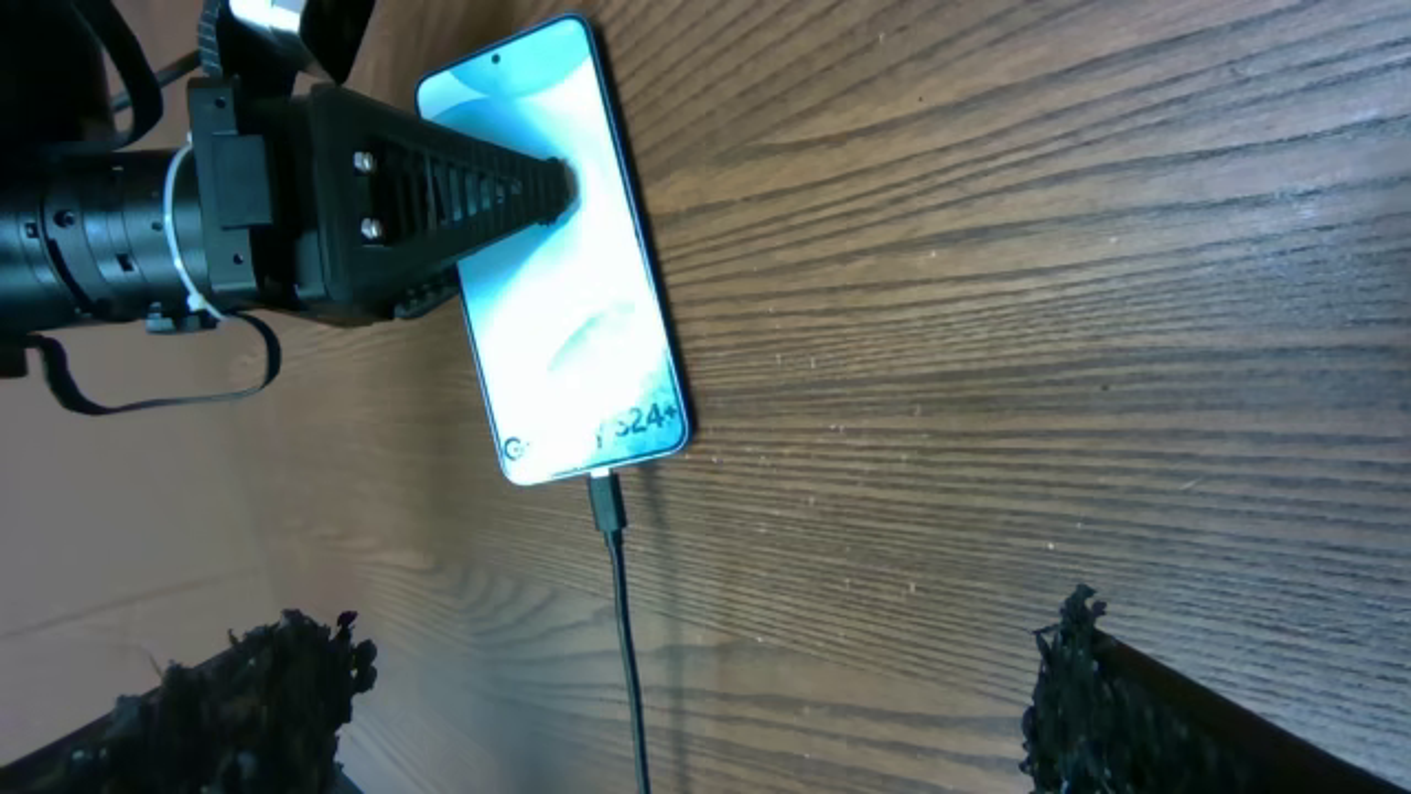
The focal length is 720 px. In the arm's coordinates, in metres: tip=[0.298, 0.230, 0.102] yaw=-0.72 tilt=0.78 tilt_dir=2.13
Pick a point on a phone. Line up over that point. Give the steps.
Phone: at (565, 318)
Going straight down, the gripper lands at: (1019, 461)
Gap right in the picture ≈ -0.161 m
Gap up in the picture ≈ 0.023 m
Picture right, in the arm's axes = (cos(yaw), sin(yaw)) = (cos(-0.72), sin(-0.72)) = (0.752, -0.659)
Picture up, in the arm's axes = (-sin(yaw), cos(yaw)) = (0.659, 0.752)
Move = gap right × picture right + gap up × picture up = -0.161 × (0.752, -0.659) + 0.023 × (0.659, 0.752) = (-0.106, 0.123) m
Target = tip + move = (0.298, 0.230) + (-0.106, 0.123) = (0.192, 0.353) m
Length of the move = √((-0.106)² + 0.123²) = 0.162 m
Lined up already (within 0.02 m)? 0.162 ≥ 0.02, so no
